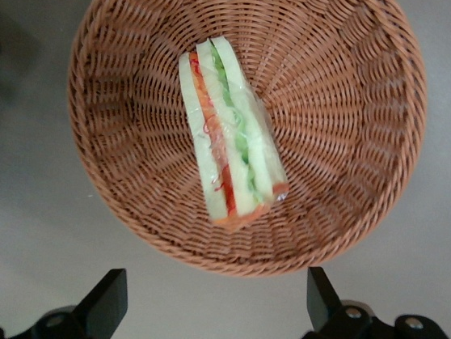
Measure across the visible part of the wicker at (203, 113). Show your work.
Physical size: about 28.8 cm
Edge pixels: (70, 113), (425, 113)
Apparent size = 425 - 70 = 355 px
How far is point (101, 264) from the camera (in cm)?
37.1
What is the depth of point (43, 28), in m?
0.29
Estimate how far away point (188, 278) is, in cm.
36.9
